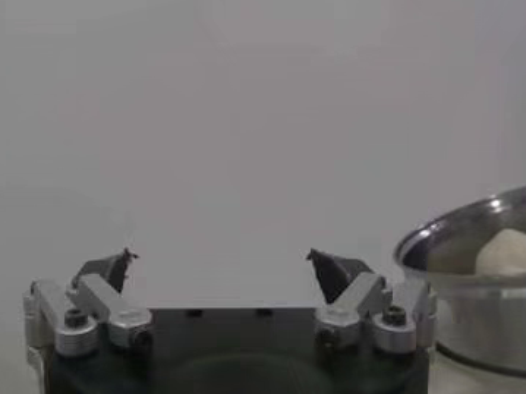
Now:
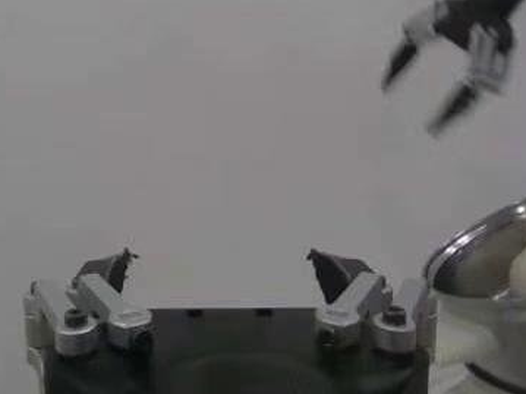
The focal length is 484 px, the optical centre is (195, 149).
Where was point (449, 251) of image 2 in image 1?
[423, 234]
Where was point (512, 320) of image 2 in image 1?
[470, 296]
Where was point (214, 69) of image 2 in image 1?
[220, 36]
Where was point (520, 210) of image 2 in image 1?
[495, 204]
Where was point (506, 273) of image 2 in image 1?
[473, 258]
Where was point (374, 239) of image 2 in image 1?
[354, 219]
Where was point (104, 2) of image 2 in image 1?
out of view
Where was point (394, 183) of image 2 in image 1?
[380, 168]
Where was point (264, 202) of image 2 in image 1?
[253, 172]
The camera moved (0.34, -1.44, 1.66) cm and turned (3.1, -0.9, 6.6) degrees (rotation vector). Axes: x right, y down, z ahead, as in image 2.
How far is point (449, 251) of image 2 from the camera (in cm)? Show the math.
Match in image 1: (423, 234)
Lens distortion: small
Without the rotation = (423, 234) rotated by (-3.1, 0.9, -6.6) degrees = (445, 234)
Disparity in y = 234 - 251 = -17 px
Pixels from centre = 234 - 149 = 85 px
Depth = (focal length × move down - pixels from centre × move ahead) / disparity = (484 × (-1.44) - 85 × 1.66) / (-17) = (-696.96 - 141.1) / (-17) = -838.06 / (-17) = 49.3 cm
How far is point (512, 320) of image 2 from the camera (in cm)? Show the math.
Match in image 1: (470, 296)
Lens distortion: small
Without the rotation = (470, 296) rotated by (-3.1, 0.9, -6.6) degrees = (502, 292)
Disparity in y = 292 - 320 = -28 px
Pixels from centre = 292 - 149 = 143 px
Depth = (focal length × move down - pixels from centre × move ahead) / disparity = (484 × (-1.44) - 143 × 1.66) / (-28) = (-696.96 - 237.38) / (-28) = -934.34 / (-28) = 33.4 cm
